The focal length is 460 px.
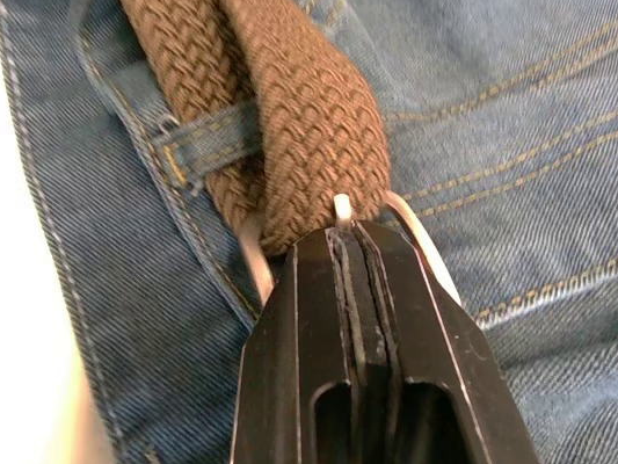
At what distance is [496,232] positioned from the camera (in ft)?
0.366

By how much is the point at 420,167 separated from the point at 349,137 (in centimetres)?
3.1

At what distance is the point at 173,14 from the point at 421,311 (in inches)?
3.93

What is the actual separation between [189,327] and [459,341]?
0.064m

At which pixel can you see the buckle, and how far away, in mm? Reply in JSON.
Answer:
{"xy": [340, 208], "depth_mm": 92}

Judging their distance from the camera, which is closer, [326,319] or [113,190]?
[326,319]

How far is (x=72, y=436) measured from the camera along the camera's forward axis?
0.315ft

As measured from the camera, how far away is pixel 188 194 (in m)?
0.115

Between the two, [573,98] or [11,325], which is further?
[573,98]

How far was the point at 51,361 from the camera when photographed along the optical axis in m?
0.103

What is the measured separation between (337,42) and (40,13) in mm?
104

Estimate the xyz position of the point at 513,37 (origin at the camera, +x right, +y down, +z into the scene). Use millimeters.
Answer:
(71, -67, 157)

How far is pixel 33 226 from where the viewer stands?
120 millimetres

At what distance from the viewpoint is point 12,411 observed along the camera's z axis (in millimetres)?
100

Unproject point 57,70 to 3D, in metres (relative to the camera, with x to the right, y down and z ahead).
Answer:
(-0.082, -0.053, 0.148)

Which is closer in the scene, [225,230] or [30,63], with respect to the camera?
[225,230]

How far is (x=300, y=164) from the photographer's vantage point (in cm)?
9.4

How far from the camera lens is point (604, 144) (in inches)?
4.91
